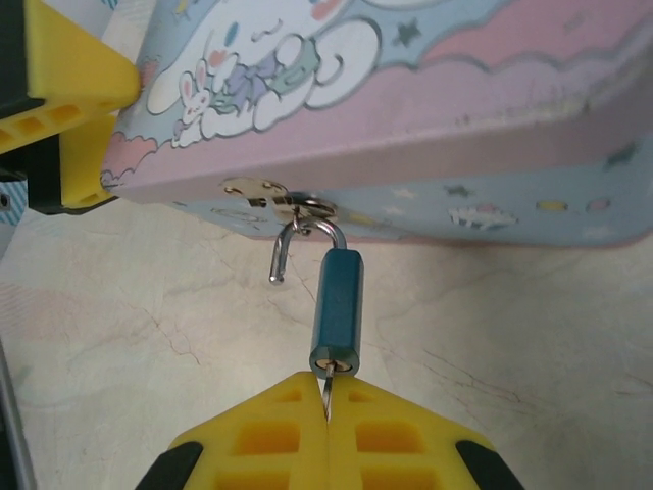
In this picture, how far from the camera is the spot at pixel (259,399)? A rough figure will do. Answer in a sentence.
The camera is separated from the spot at pixel (259,399) by 8 cm.
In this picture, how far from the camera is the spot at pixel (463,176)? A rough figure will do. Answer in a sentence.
The camera is separated from the spot at pixel (463,176) by 8 cm.
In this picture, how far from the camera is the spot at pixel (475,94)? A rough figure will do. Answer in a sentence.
The camera is separated from the spot at pixel (475,94) by 6 cm.
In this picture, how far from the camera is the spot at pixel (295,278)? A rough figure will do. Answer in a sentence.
The camera is separated from the spot at pixel (295,278) by 18 cm.
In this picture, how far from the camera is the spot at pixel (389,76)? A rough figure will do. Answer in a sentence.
The camera is separated from the spot at pixel (389,76) by 7 cm.
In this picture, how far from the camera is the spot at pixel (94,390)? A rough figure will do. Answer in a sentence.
The camera is separated from the spot at pixel (94,390) by 27 cm.
